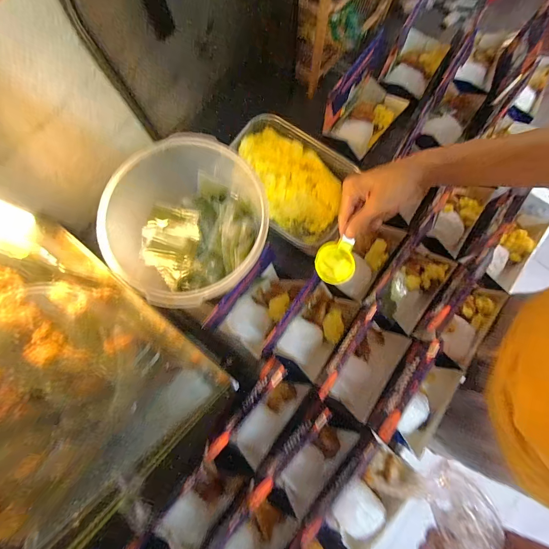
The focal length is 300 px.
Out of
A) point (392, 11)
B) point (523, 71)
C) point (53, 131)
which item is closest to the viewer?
point (53, 131)

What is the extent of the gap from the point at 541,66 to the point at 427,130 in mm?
328

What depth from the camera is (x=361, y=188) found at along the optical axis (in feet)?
1.258

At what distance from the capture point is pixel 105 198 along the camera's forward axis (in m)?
0.432

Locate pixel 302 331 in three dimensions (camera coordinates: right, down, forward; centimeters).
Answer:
(5.5, 11.2, 58.1)

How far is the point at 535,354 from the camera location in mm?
383

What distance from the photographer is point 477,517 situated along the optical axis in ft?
0.870

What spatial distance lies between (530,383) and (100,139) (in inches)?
31.06

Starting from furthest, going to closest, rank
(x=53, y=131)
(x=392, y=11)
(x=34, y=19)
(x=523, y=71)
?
(x=392, y=11), (x=523, y=71), (x=53, y=131), (x=34, y=19)

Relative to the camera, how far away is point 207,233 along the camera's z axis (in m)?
0.530

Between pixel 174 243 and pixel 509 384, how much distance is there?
0.560 m

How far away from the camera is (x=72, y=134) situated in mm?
528

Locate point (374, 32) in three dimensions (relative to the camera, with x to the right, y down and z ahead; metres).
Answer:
(0.257, -0.618, 0.763)

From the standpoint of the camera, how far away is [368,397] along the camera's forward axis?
53.1 cm

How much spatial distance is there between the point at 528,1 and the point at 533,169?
2.830 ft

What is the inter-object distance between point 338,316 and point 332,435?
215 millimetres

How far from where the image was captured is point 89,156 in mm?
573

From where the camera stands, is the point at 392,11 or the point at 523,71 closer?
the point at 523,71

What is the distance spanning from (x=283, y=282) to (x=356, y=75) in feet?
1.409

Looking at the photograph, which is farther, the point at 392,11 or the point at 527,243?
the point at 392,11

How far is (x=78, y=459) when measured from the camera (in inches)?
14.32

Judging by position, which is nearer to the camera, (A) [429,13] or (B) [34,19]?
(B) [34,19]

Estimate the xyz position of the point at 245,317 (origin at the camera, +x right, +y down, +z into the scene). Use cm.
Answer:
(-5.5, 8.2, 56.6)
